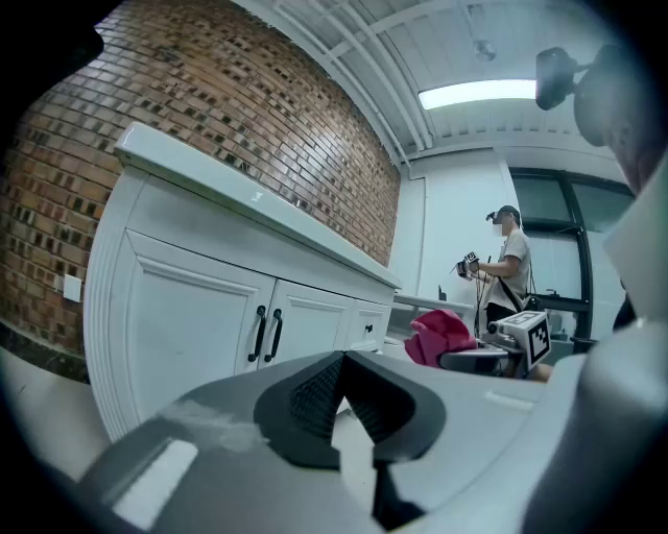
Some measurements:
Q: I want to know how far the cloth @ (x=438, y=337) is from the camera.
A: 0.170 m
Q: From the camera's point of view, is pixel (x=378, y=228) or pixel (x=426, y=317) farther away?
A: pixel (x=378, y=228)
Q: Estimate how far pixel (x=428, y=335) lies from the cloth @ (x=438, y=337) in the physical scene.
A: 0.014 m
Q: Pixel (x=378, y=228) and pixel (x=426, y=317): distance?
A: 1.482 m
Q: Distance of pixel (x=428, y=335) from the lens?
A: 0.179 m
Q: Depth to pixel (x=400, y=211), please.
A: 1.874 m
